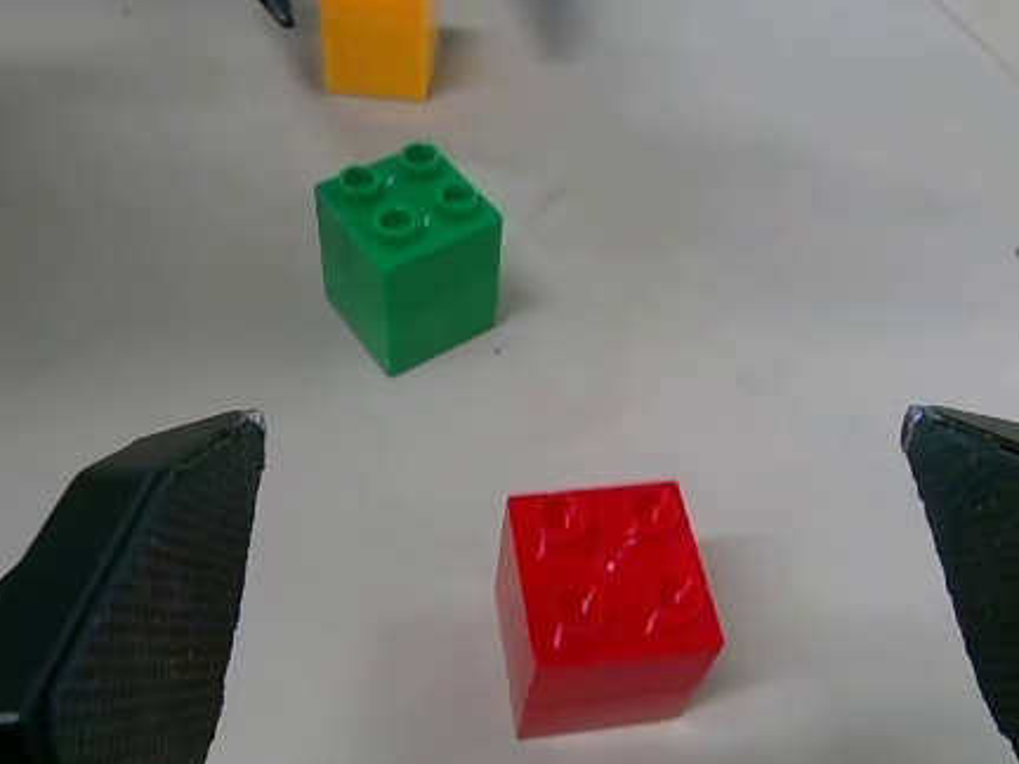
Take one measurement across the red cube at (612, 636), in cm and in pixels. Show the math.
Actual size ≈ 4.0 cm
Edges: (592, 489), (625, 722)
Size in pixels = sqrt((625 - 592)^2 + (722 - 489)^2) = 235 px
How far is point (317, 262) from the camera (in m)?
0.23
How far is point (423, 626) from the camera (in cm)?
17.2
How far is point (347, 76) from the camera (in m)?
0.27
